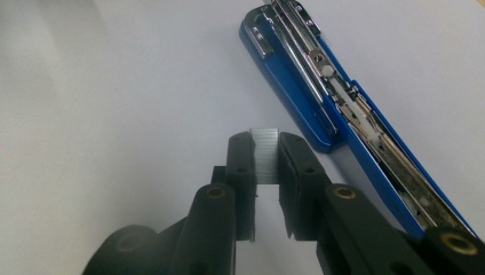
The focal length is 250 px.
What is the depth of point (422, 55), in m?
0.206
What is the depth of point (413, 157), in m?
0.144
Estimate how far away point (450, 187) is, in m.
0.169
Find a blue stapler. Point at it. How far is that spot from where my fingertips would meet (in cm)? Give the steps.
Where the fingertips would meet: pixel (261, 151), depth ≈ 11.2 cm
Blue stapler: pixel (339, 118), depth ≈ 15.7 cm
Ahead = object depth − fingertip depth = 15.7 − 11.2 = 4.5 cm
Right of the fingertips ≈ 5.3 cm
Down from the fingertips ≈ -1.8 cm
Distance = √(ahead² + right² + down²) = √(4.5² + 5.3² + (-1.8)²) = 7.2 cm
